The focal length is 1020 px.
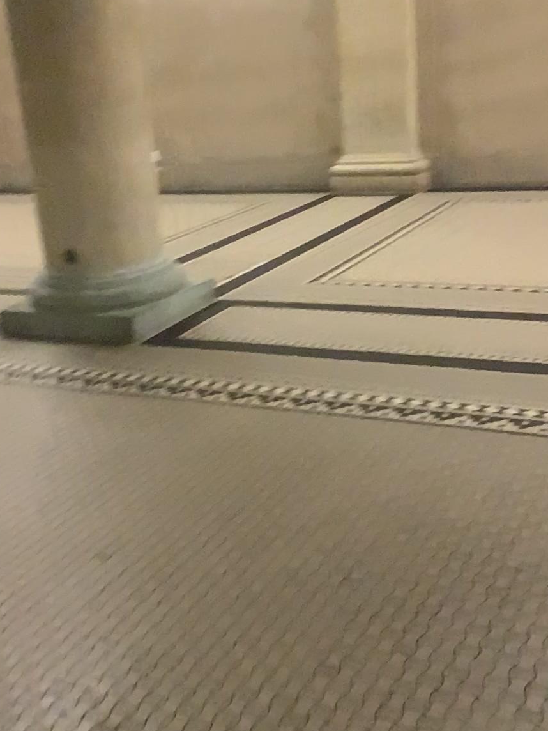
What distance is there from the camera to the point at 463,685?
1965mm

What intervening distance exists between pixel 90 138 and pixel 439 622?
288 cm

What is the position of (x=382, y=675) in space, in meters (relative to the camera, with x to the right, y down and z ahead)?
(0.21, 0.60, 2.02)

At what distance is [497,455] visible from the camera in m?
2.99

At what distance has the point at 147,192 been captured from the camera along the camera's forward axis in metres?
4.55

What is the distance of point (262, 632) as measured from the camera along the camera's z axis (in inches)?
86.4

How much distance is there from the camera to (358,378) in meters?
3.69

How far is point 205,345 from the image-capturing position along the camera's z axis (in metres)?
4.17

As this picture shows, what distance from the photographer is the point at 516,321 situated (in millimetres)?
4121

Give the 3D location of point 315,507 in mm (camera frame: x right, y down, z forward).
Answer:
(110, 380, 2756)

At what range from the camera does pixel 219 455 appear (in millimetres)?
3156

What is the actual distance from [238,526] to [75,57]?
7.75ft

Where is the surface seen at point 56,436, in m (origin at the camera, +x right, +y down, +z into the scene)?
(-0.72, 0.23, 3.39)

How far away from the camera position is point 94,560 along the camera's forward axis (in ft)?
8.38
